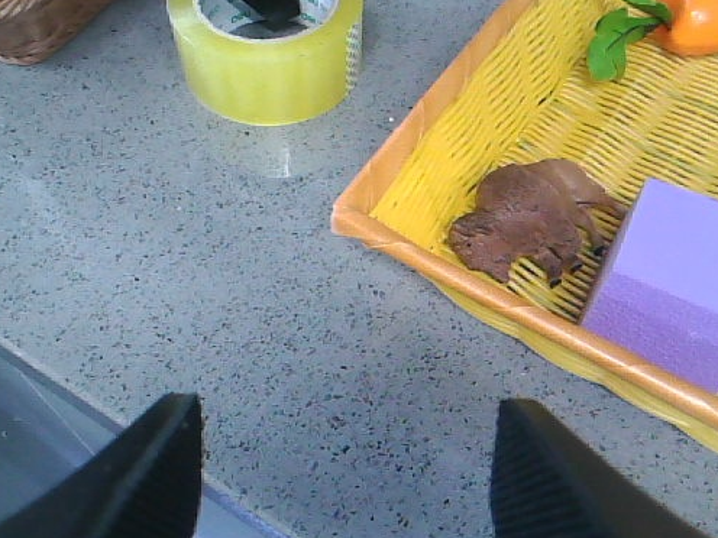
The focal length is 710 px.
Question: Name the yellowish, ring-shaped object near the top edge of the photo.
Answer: A roll of tape

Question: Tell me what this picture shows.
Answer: A speckled gray surface holds a roll of tape and a yellow basket containing a brown animal figure, a purple block and an orange item with green leaves, with dark gripper fingers at the bottom edge.

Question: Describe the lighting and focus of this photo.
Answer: The scene is evenly and brightly lit, and the objects on the counter look reasonably clear.

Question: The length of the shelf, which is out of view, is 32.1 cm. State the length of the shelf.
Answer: 32.1 cm

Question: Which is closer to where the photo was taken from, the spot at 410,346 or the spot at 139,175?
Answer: The spot at 410,346

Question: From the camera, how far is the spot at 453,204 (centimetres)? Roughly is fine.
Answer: 35 cm

